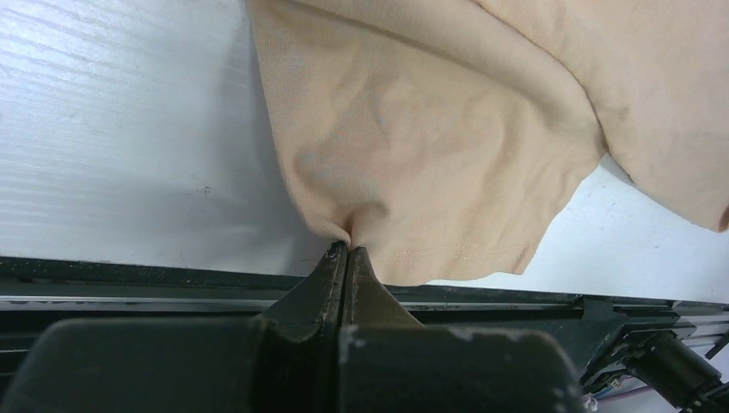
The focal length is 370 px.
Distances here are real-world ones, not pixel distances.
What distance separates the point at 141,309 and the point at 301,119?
4.19 inches

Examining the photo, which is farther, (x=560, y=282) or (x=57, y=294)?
(x=560, y=282)

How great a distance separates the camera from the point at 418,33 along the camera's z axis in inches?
5.30

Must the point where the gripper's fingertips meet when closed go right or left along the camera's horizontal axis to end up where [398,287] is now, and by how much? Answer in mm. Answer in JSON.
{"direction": "right", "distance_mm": 26}

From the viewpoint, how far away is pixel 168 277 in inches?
6.09

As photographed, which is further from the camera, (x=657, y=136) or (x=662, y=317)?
(x=662, y=317)

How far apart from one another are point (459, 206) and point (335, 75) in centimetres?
9.4

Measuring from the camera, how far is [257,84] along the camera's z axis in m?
0.123

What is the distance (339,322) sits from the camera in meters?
0.075

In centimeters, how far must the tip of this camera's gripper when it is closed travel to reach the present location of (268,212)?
3.7

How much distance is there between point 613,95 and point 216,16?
0.614ft

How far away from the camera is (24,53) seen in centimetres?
9.7

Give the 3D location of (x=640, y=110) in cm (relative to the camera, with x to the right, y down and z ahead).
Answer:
(15.2, -5.5, 20.1)

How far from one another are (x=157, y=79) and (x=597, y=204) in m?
0.256

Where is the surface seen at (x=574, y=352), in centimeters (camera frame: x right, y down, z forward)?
(21.9, 14.5, 38.0)

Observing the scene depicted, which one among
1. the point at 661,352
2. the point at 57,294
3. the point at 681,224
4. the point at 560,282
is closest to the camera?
the point at 57,294

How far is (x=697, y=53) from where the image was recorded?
198 millimetres

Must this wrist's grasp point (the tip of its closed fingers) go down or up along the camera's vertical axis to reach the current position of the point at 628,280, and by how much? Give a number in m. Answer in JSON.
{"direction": "down", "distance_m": 0.046}

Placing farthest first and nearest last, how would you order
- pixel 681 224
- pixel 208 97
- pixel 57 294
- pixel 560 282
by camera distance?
1. pixel 681 224
2. pixel 560 282
3. pixel 57 294
4. pixel 208 97

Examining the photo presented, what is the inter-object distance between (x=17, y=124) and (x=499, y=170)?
0.614ft

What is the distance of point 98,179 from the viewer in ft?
0.394

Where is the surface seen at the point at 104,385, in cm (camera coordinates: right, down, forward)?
(-2.1, 1.4, 3.0)

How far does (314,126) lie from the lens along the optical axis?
0.138 meters

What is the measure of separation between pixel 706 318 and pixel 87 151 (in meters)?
0.707

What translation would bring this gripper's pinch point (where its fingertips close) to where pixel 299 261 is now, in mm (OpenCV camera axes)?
(-24, 7, 23)

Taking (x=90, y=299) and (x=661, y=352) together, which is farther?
(x=661, y=352)

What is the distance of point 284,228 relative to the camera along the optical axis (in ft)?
0.520
